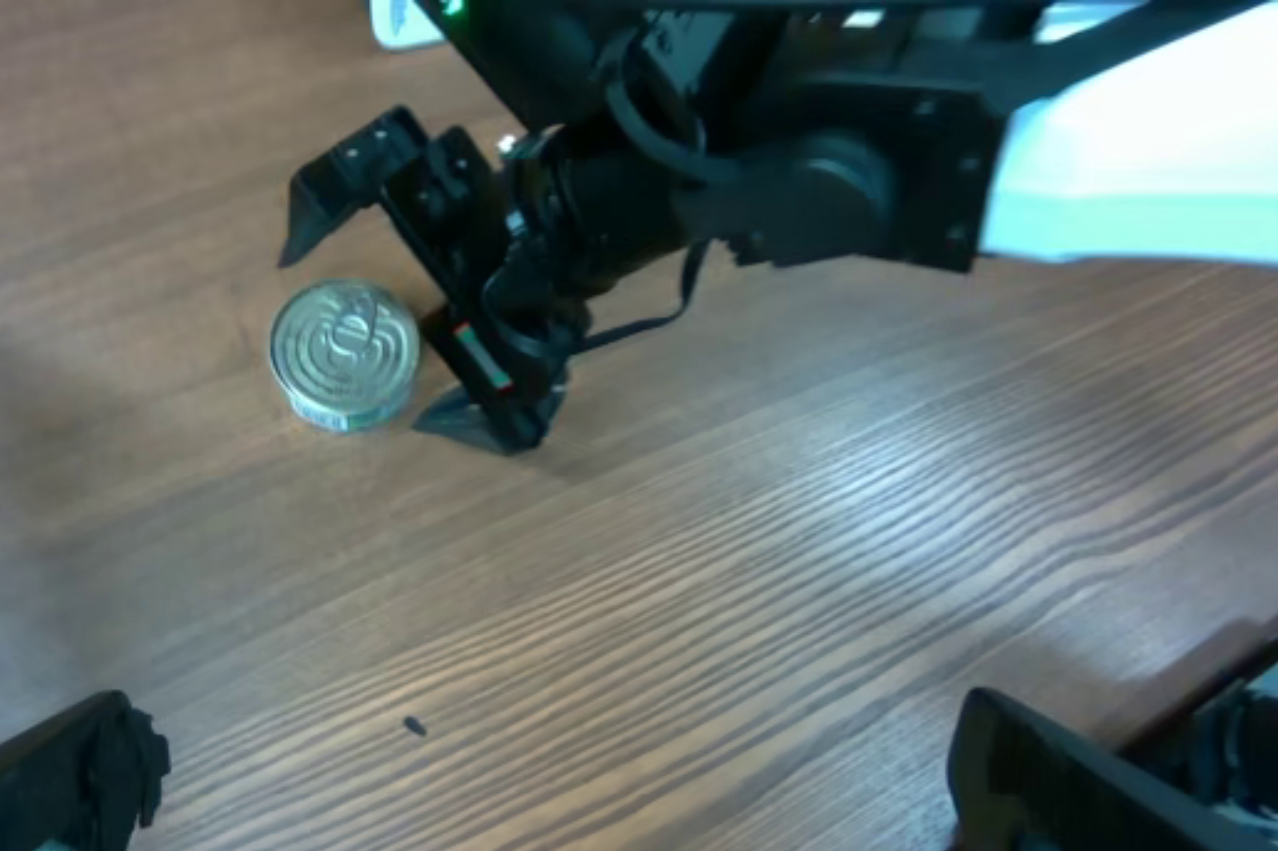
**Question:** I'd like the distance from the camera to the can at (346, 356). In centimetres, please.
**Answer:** 41.1

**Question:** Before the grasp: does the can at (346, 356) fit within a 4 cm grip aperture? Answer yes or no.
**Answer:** no

